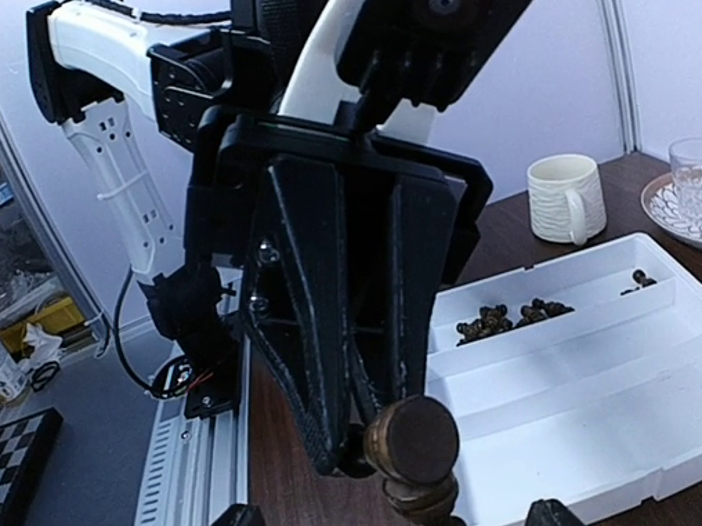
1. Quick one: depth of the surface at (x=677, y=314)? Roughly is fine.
Depth: 14 in.
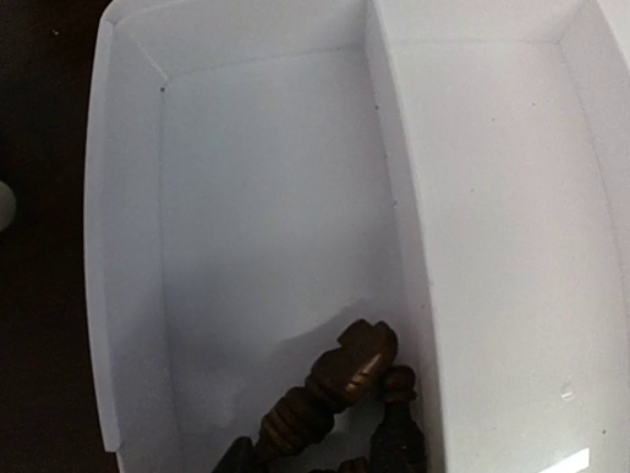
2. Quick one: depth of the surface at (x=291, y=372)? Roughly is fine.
Depth: 5 in.
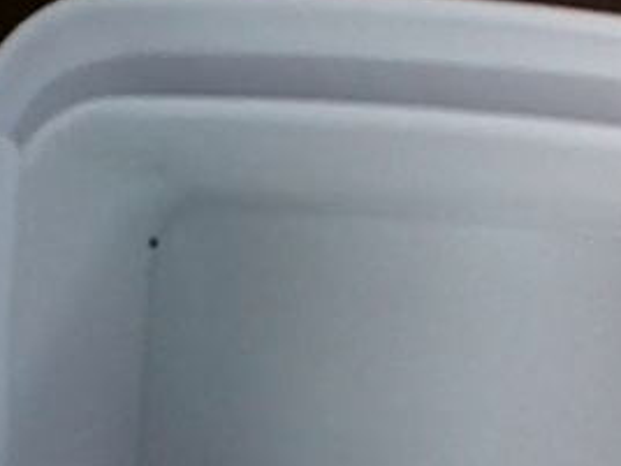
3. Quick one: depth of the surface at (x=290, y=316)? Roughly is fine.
Depth: 4 in.
